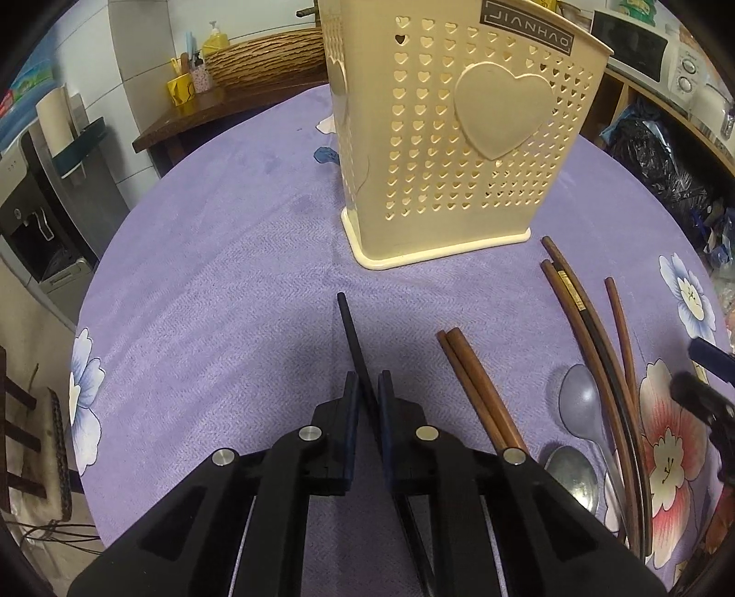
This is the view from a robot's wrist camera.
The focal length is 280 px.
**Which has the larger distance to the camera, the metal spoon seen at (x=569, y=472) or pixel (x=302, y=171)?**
pixel (x=302, y=171)

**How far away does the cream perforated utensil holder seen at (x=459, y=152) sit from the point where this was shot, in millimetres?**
around 109 millimetres

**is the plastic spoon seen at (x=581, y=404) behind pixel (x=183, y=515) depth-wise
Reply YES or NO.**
YES

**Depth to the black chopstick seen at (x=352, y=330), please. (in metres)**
around 0.143 metres

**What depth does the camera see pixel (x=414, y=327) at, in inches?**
around 5.7 inches

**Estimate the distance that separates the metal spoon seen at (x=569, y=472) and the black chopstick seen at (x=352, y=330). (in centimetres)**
around 13.7 centimetres

